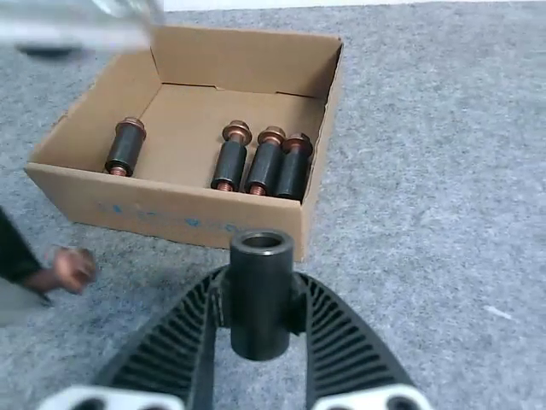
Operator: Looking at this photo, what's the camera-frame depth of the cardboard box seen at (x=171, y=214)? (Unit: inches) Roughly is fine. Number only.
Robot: 8
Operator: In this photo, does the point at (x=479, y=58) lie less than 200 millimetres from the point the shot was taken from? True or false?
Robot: False.
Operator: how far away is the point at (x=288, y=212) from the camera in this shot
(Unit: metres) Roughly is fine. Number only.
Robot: 0.18
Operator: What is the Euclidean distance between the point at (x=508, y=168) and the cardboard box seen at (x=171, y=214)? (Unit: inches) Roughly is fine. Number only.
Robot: 8
